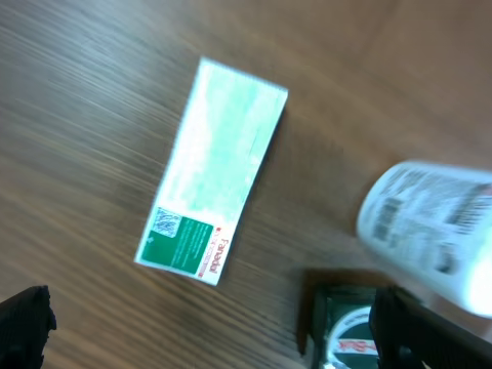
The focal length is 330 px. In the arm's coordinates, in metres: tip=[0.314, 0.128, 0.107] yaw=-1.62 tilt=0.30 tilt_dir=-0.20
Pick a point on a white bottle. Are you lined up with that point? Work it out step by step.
White bottle: pixel (450, 216)
Spot straight below the gripper: (204, 217)
Gap right in the image: about 0.110 m
Gap up in the image: about 0.011 m
Image right, in the arm's axes = (cos(yaw), sin(yaw)) = (cos(-1.62), sin(-1.62)) = (-0.049, -0.999)
Image up, in the arm's axes = (-sin(yaw), cos(yaw)) = (0.999, -0.049)
Move = gap right * image right + gap up * image up = 0.110 * (-0.049, -0.999) + 0.011 * (0.999, -0.049) = (0.006, -0.110) m
Target = tip + move = (0.314, 0.128) + (0.006, -0.110) = (0.320, 0.018) m
Distance to move = sqrt(0.006^2 + (-0.110)^2) = 0.110 m
Lined up (within 0.02 m)? 0.110 >= 0.02, so no
